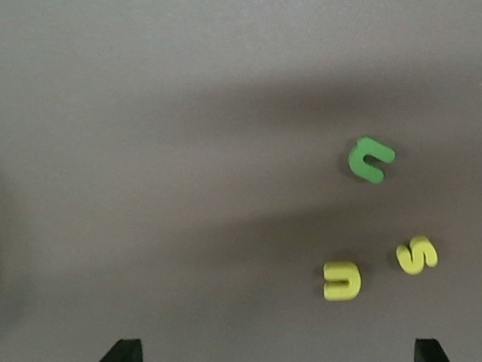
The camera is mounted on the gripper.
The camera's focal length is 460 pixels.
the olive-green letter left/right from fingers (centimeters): right by 4.8
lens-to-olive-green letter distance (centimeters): 28.3
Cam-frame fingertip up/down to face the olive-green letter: up
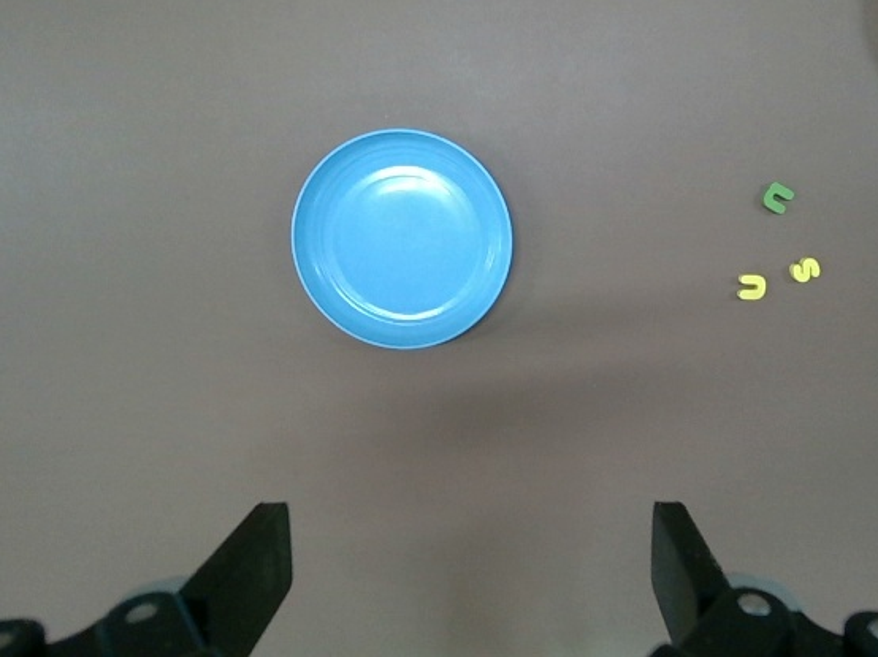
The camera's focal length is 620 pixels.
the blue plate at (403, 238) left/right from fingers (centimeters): left by 9.0
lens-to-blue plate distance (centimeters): 56.6
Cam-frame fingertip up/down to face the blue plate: up
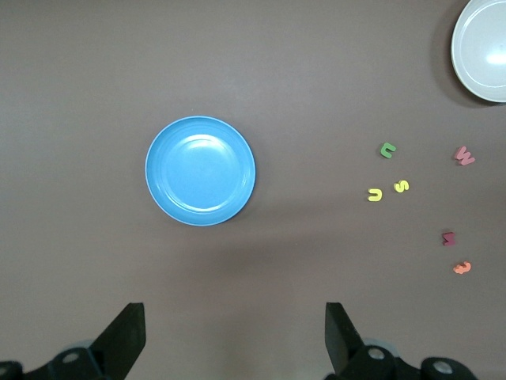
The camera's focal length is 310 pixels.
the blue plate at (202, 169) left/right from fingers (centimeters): left by 8.9
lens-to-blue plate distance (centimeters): 56.6
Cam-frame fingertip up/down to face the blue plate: up
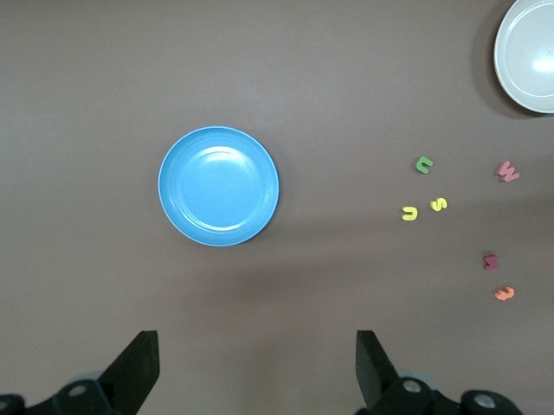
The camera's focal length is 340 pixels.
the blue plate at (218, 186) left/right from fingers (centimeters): left by 9.3
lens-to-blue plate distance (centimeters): 56.6
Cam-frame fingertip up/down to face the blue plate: up
